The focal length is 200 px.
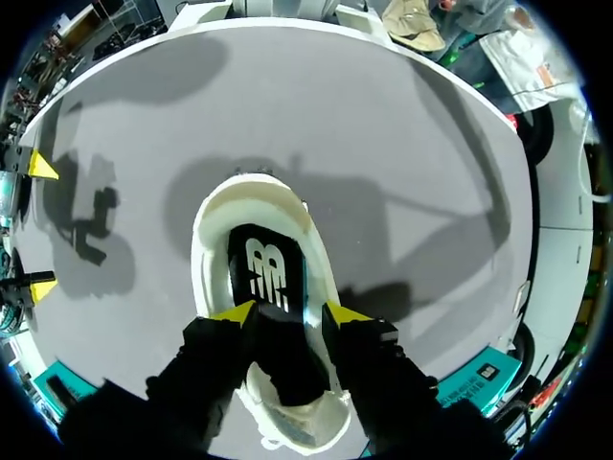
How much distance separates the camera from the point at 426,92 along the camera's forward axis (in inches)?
8.74

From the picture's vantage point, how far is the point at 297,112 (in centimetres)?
19.1

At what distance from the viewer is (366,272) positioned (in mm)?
207

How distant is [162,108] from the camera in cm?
16.5

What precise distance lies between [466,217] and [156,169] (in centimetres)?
41.9

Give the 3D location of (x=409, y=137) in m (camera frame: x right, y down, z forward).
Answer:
(0.142, -0.117, 0.214)

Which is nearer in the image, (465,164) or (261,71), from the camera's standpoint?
(261,71)

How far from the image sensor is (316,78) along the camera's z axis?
0.193 m

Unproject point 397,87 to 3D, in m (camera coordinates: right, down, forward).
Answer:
(0.141, -0.201, 0.212)

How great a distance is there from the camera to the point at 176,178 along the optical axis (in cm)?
17.3

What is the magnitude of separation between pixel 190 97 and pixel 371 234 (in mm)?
256

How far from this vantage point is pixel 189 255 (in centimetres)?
17.8

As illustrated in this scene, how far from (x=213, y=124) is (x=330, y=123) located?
125 mm

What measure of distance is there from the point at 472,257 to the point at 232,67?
0.444 meters

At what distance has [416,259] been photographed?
0.715 ft

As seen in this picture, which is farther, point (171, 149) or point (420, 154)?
point (420, 154)

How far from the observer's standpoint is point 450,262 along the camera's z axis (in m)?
0.230

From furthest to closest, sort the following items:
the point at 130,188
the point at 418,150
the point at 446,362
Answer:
the point at 446,362 > the point at 418,150 > the point at 130,188

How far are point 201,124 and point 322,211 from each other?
15.7 cm

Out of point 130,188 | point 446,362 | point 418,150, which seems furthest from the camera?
point 446,362

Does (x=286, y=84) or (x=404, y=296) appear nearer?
(x=286, y=84)

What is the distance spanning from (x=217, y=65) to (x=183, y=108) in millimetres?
72

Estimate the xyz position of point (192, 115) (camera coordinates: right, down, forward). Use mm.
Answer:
(-114, -122, 172)
